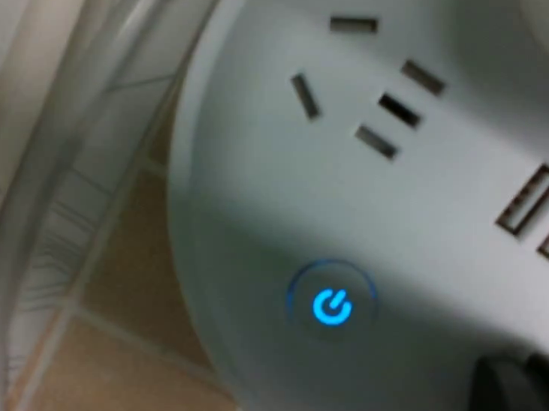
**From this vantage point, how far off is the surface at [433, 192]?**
Depth: 124 mm.

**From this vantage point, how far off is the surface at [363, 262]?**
Depth: 127 mm.

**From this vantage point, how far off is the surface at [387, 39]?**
Depth: 121 mm.

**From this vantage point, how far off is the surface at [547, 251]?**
Depth: 125 mm.

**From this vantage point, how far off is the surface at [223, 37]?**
Depth: 122 mm.

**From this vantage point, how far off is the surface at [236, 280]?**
Depth: 129 mm.

